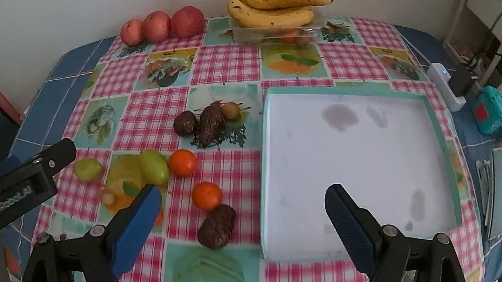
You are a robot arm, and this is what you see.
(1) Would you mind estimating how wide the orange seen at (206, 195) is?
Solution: 3.6 centimetres
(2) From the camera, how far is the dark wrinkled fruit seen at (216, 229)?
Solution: 21.3 centimetres
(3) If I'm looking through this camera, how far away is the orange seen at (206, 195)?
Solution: 23.7 centimetres
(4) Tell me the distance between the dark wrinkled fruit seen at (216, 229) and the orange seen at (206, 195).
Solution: 4.3 centimetres
